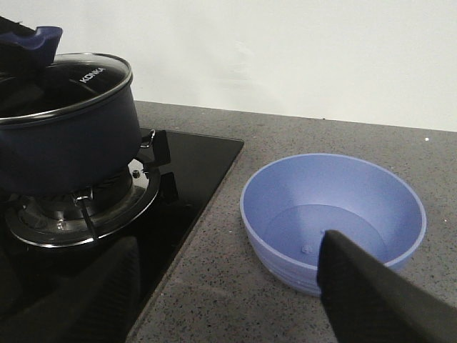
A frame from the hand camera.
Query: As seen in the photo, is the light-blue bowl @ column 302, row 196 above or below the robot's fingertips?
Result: above
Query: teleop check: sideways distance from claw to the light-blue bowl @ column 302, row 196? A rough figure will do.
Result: right by 3 inches
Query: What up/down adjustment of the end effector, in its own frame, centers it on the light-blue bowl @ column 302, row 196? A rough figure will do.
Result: down by 4 inches
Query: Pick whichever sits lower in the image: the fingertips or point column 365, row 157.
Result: the fingertips
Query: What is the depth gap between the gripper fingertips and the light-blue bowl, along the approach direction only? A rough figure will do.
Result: 9 inches
